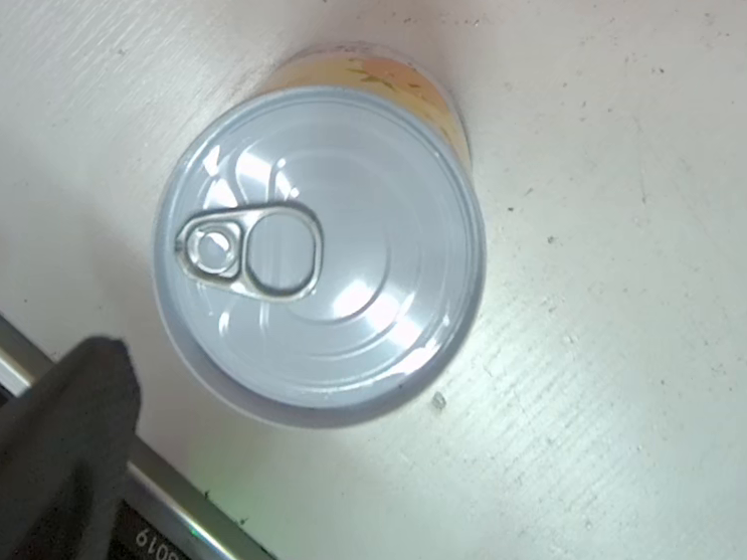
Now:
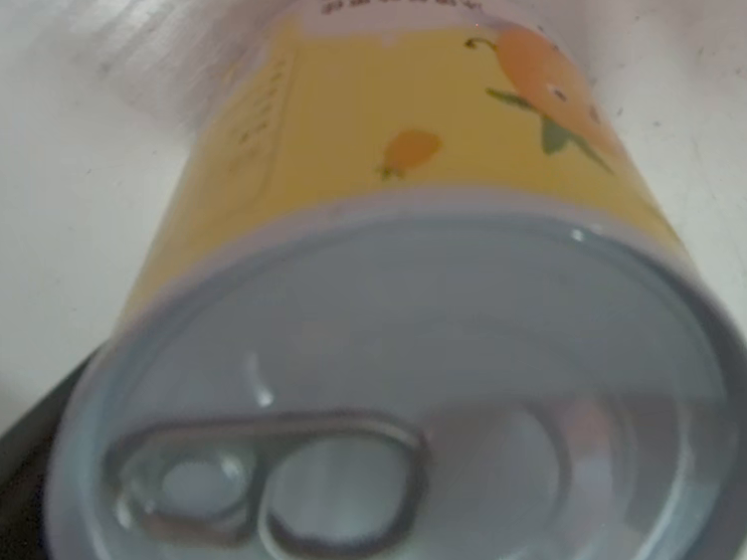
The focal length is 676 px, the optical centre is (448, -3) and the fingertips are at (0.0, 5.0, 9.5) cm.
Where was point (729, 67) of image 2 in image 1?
[647, 69]
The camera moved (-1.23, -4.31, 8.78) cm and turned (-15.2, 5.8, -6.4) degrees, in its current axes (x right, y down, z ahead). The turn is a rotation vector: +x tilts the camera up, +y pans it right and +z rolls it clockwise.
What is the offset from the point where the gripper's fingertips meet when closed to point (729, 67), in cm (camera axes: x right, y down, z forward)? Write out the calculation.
Match in image 1: (647, 69)
Lens distortion: small
With the camera's turn undone = (647, 69) rotated by (15.2, -5.8, 6.4) degrees = (576, -93)
Parallax in y = -93 - 67 = -160 px
Pixels from centre = -93 - (-3) = -90 px
Depth = (focal length × move down - pixels from centre × move ahead) / parallax = (676 × (-4.31) - (-90) × 8.78) / (-160) = (-2913.56 - (-790.2)) / (-160) = -2123.36 / (-160) = 13.3 cm
Right of the camera = (x - centre x) × depth / focal length = (729 - 448) × 13.3 / 676 = 5.5 cm
Down from the camera = (y - centre y) × depth / focal length = (67 - (-3)) × 13.3 / 676 = 1.4 cm
From the fingertips = (right, down, depth) - fingertips = (5.5, 1.4, 13.3) - (0.0, 5.0, 9.5) = (5.5, -3.6, 3.8) cm
Between the fingers? no
